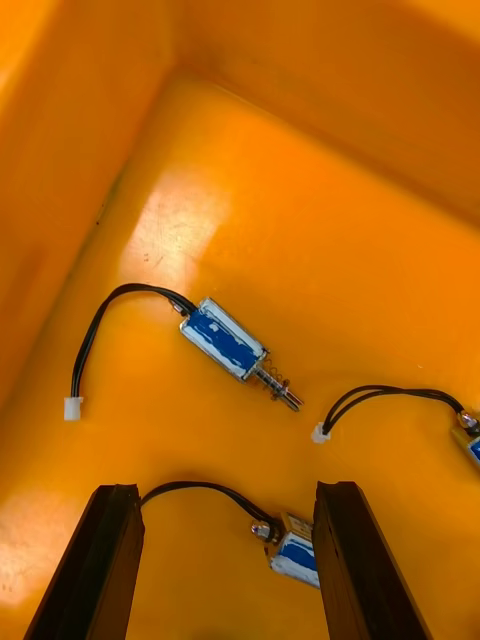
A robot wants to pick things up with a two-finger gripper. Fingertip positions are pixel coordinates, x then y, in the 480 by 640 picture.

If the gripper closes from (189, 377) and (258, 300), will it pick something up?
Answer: Yes

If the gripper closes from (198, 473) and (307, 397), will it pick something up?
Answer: No

